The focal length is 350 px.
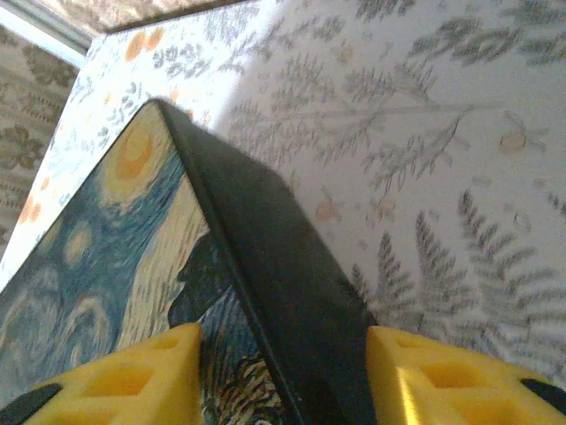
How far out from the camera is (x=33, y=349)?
0.152 meters

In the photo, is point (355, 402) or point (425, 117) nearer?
point (355, 402)

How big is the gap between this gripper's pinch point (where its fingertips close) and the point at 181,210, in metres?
0.054

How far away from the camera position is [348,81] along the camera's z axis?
0.198m

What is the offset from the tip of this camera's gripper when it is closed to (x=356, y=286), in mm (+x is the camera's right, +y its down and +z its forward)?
(32, -1, 69)

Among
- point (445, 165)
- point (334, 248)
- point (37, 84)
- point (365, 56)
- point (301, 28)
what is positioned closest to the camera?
point (445, 165)

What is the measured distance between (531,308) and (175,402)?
123 millimetres

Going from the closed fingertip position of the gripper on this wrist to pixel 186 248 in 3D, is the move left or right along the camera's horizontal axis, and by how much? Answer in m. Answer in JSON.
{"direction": "left", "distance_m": 0.032}

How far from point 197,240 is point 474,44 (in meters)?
0.155

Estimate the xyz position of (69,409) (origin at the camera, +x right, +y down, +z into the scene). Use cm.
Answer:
(-3.7, 3.3, 5.8)

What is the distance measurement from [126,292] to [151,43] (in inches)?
13.20

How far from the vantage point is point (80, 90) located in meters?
0.458

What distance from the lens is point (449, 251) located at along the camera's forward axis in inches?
5.65

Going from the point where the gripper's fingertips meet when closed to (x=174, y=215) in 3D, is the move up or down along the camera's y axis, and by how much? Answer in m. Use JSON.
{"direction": "up", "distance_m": 0.034}

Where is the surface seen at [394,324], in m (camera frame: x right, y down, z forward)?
(0.047, 0.048, 0.148)

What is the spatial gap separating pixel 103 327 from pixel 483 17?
21.1 cm

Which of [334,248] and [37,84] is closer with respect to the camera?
[334,248]

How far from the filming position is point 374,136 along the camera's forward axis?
0.178 meters

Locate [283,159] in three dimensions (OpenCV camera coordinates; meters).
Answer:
(-0.001, -0.032, 0.211)

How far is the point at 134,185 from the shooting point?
13.5 centimetres

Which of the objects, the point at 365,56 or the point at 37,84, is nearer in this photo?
the point at 365,56

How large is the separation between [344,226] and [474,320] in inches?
2.77

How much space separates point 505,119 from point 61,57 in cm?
61.8

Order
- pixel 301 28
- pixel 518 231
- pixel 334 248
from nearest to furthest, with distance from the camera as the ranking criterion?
pixel 518 231
pixel 334 248
pixel 301 28

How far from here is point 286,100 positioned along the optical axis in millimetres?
223

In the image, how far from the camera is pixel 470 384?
0.071 m

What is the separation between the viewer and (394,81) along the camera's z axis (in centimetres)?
18.0
